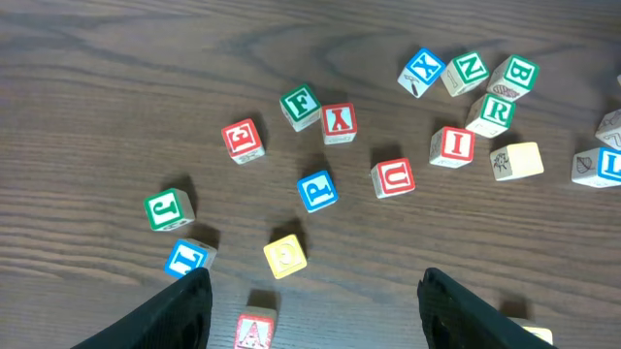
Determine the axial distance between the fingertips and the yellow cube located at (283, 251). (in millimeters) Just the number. 147
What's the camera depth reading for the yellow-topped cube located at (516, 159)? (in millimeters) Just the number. 292
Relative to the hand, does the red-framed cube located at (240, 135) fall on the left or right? left
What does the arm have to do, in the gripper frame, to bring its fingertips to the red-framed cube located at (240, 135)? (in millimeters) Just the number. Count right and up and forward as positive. [-67, -23, 208]
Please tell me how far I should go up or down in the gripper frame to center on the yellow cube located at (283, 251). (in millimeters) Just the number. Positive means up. -109
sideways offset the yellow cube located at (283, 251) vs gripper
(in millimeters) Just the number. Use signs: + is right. -25
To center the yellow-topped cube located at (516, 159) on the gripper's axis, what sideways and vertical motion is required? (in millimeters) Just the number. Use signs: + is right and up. [191, -43]
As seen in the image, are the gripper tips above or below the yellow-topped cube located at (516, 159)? below
